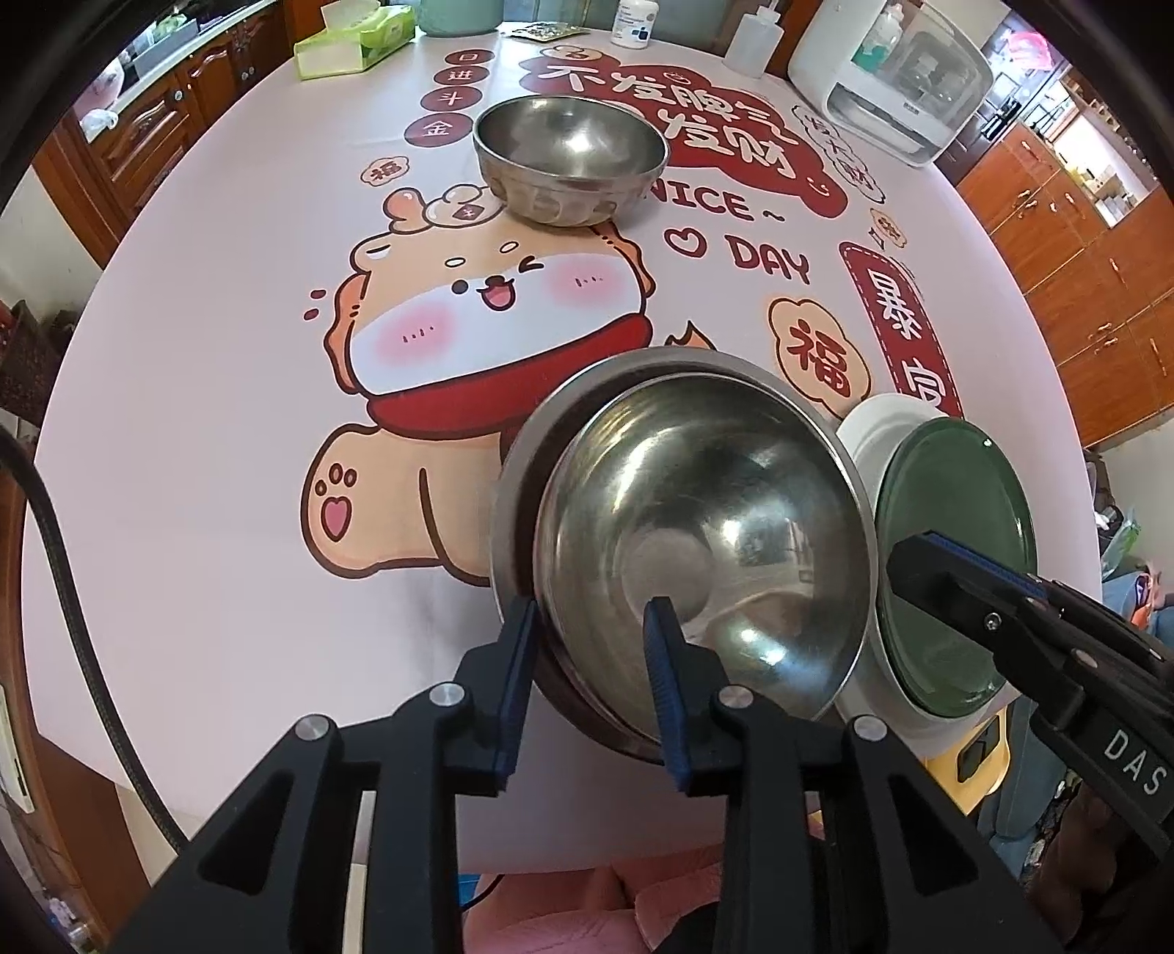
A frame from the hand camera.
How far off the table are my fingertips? 5.5 cm
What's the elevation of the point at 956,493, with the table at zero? 3.8 cm
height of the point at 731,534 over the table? 4.5 cm
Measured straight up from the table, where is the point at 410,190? 0.0 cm
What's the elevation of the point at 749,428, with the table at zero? 6.1 cm
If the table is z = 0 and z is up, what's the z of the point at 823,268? 0.0 cm
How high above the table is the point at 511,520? 5.3 cm
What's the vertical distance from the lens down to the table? 18.8 cm
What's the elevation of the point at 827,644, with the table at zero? 5.9 cm
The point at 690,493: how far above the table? 4.7 cm
